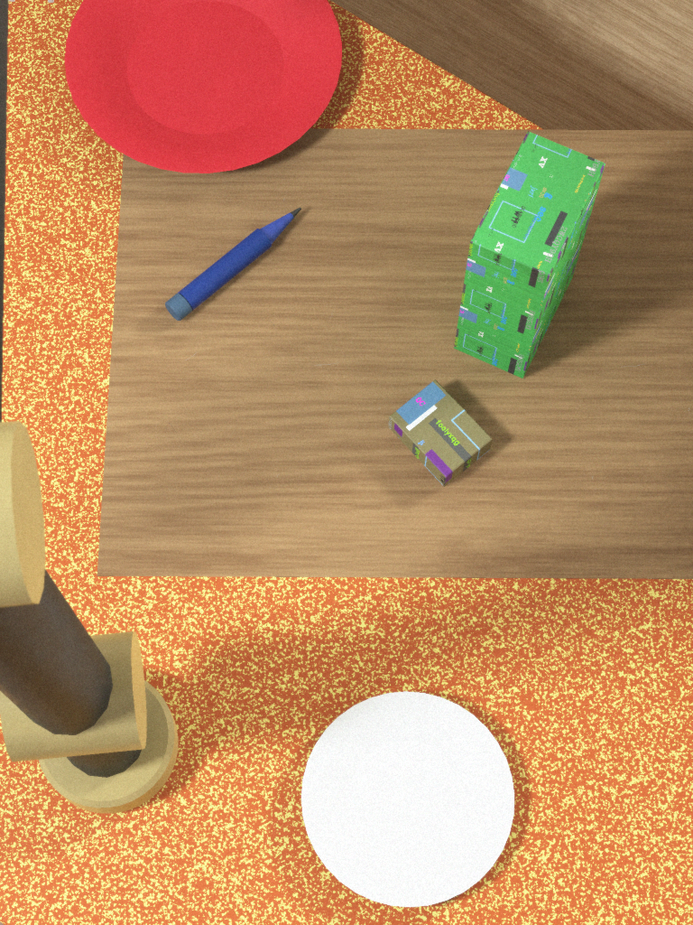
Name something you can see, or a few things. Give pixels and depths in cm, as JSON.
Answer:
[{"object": "box", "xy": [525, 253], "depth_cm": 109.0}]

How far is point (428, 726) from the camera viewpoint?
3.746 feet

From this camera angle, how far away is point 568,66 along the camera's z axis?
1715 millimetres

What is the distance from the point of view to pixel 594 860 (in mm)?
1119

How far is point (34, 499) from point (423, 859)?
0.558m

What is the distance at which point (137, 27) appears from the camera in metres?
1.358

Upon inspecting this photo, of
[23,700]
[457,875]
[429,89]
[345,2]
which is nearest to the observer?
[23,700]

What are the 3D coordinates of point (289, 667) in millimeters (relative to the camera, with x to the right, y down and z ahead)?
(-42, 150, 1167)

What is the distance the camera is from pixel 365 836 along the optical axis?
3.675 feet

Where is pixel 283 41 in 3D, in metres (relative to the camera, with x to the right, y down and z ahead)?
(-0.053, -0.358, 1.353)

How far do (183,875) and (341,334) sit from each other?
431mm

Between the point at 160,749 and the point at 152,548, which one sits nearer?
the point at 160,749

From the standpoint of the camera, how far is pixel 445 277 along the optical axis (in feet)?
4.199

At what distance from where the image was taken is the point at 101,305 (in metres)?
1.271

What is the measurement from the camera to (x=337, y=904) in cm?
110.8

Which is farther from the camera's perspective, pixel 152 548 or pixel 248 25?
pixel 248 25

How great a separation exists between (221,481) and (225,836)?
0.267 m

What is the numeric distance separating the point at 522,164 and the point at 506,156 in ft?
0.688
